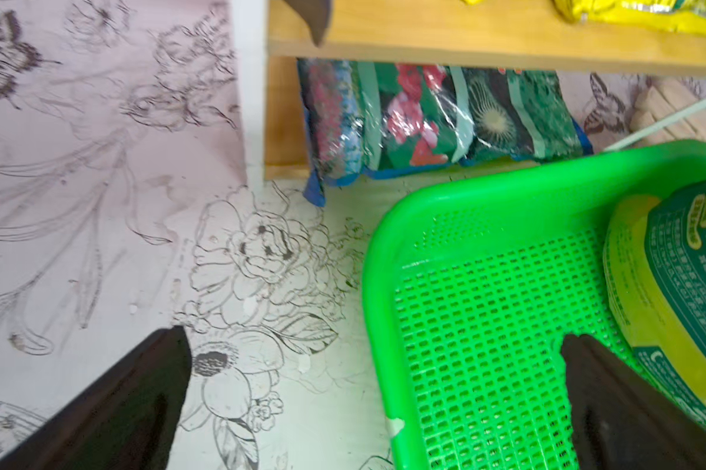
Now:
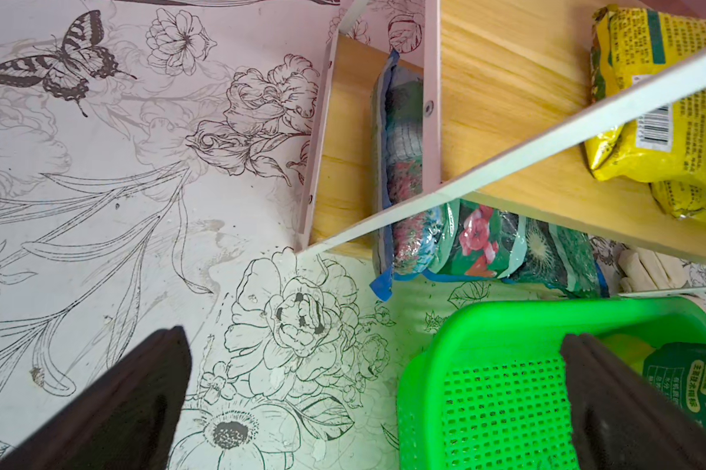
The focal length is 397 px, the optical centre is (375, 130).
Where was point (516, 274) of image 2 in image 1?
[471, 153]
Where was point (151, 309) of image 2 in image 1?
[113, 266]
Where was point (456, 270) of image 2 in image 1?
[397, 163]
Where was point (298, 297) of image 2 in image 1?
[261, 230]
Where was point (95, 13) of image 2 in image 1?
[10, 13]
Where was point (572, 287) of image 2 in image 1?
[542, 153]
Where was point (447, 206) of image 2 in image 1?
[361, 94]
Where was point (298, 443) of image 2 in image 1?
[281, 360]
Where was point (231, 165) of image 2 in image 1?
[170, 122]
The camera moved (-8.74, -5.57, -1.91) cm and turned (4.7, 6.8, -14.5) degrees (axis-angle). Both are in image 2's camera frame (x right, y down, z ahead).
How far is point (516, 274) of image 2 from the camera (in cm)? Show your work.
Match in image 1: (471, 153)
Lens distortion: small, but non-square pixels can throw off triangulation
Depth ~ 32.5 cm
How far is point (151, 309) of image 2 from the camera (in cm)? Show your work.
Match in image 1: (113, 266)
Lens distortion: small, but non-square pixels can throw off triangulation
Depth ~ 27.6 cm
